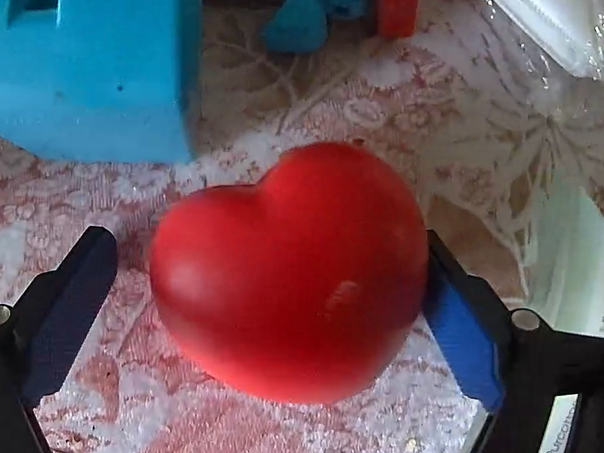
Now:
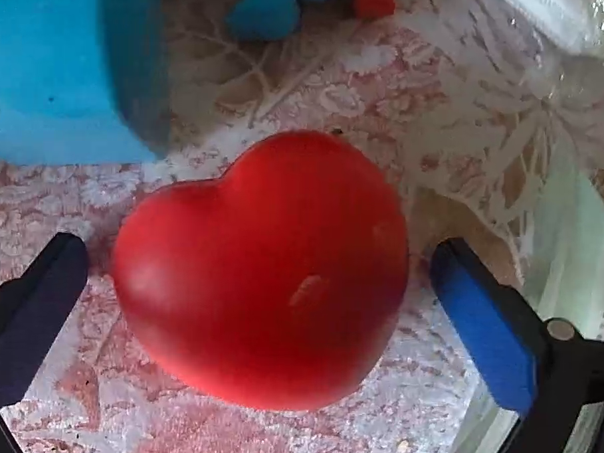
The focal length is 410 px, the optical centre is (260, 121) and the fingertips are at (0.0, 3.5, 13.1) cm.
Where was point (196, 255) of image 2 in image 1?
[233, 253]
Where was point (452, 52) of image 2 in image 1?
[465, 71]
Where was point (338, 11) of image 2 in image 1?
[363, 29]
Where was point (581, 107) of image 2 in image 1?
[584, 127]
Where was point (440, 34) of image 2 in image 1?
[455, 54]
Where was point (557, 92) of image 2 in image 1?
[562, 112]
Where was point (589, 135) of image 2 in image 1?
[590, 154]
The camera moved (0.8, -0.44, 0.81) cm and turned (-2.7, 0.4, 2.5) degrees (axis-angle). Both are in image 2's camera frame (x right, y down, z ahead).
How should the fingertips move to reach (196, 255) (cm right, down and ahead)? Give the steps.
Match in image 1: (233, 253)
Lens distortion: small
Without the rotation = (233, 253) rotated by (2.7, -0.4, -2.5) degrees = (236, 233)
Disparity in x = 236 - 196 = 40 px
Pixels from centre = 236 - 260 = -24 px
Depth = (focal length × move right - pixels from centre × move ahead) / disparity = (410 × 0.8 - (-24) × 0.81) / 40 = (328 - (-19.44)) / 40 = 347.44 / 40 = 8.7 cm
Right of the camera ≈ -1.4 cm
Down from the camera ≈ 3.0 cm
Offset = (right, down, depth) - fingertips = (-1.4, 3.0, 8.7) - (0.0, 3.5, 13.1) = (-1.4, -0.5, -4.4) cm
Would closing now pinch that exact spot? maybe
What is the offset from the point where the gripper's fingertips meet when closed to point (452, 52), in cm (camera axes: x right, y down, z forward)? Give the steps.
Match in image 1: (465, 71)
Lens distortion: too large to triangulate
Depth by eye ≈ 13.7 cm
Right of the camera ≈ 7.0 cm
Down from the camera ≈ -2.5 cm
Offset = (right, down, depth) - fingertips = (7.0, -2.5, 13.7) - (0.0, 3.5, 13.1) = (7.0, -6.0, 0.6) cm
Would closing now pinch that exact spot? no
